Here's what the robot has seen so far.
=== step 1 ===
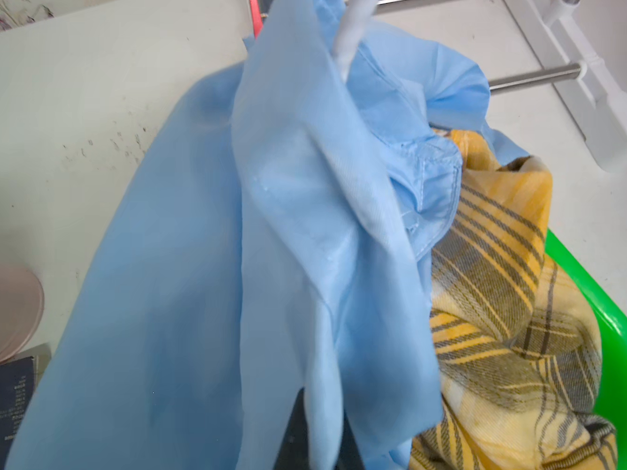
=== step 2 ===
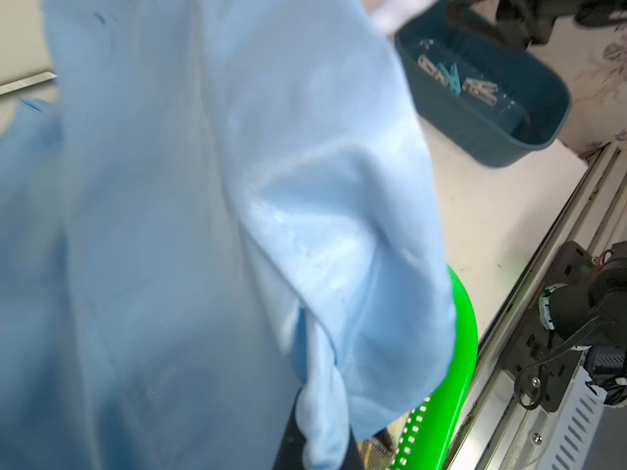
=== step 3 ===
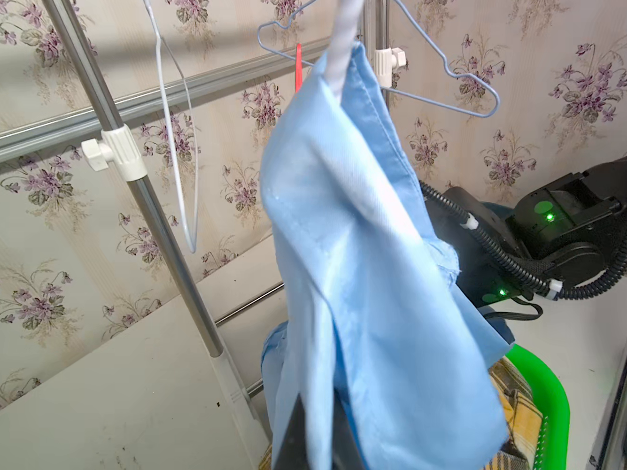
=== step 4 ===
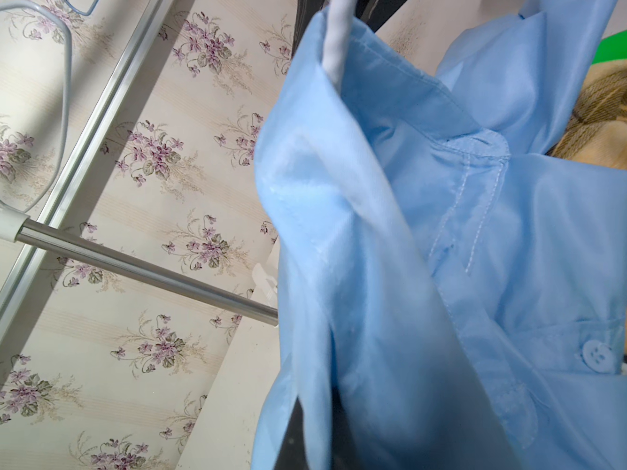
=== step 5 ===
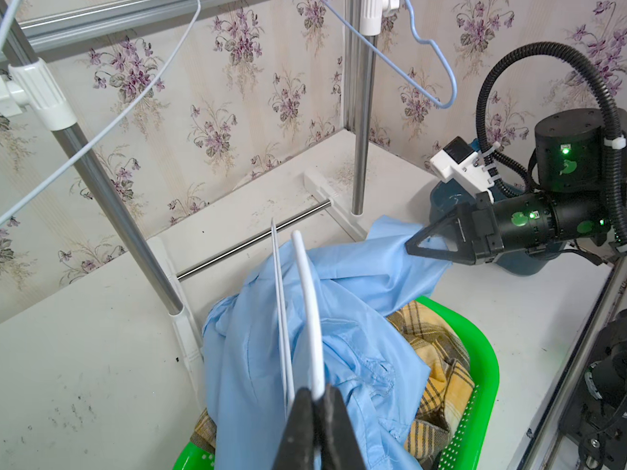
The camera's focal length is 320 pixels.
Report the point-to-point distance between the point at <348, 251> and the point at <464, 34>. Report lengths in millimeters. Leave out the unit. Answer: 562
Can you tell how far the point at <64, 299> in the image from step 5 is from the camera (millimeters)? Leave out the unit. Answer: 601
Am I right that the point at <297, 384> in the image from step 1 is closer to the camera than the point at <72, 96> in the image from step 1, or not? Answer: yes
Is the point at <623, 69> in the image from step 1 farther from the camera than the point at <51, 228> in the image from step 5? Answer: no
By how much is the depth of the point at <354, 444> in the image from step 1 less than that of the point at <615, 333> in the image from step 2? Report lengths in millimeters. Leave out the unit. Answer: 211
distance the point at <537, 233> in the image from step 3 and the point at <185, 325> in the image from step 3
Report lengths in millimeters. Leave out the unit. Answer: 614
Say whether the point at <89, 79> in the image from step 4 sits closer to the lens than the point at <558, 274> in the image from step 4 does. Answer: no
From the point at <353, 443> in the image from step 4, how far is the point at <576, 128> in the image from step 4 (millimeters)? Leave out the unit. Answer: 219
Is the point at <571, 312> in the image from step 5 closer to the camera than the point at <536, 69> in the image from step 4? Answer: no
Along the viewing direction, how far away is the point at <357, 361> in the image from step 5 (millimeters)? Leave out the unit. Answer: 325
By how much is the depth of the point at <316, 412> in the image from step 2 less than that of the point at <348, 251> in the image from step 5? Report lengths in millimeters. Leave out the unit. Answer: 337
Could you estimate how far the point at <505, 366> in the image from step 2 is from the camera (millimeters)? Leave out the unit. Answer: 347
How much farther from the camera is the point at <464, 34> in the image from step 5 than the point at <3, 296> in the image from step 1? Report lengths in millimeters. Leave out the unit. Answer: 376
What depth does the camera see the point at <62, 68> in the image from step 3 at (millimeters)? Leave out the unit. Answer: 495
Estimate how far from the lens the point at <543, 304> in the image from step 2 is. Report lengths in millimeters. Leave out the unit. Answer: 364
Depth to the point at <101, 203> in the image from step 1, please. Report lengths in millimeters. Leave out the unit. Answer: 356
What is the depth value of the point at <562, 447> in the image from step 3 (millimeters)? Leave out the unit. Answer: 340
